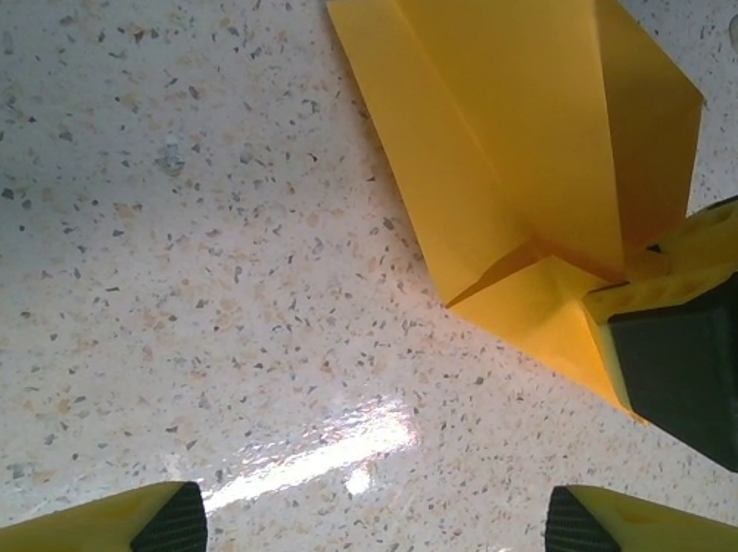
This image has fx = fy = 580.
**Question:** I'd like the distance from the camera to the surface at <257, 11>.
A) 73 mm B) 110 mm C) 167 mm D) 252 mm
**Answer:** C

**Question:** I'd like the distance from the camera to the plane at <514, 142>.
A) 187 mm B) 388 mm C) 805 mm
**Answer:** A

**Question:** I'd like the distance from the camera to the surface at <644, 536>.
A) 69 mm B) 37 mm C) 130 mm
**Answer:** A

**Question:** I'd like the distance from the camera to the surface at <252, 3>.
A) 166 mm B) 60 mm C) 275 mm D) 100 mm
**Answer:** A

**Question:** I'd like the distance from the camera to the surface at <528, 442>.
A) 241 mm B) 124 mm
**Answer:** A

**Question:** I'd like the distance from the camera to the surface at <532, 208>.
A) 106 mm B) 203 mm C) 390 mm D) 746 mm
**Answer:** B

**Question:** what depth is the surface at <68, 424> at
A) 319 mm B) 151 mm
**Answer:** B

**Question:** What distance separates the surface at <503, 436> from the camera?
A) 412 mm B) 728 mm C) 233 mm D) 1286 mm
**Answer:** C

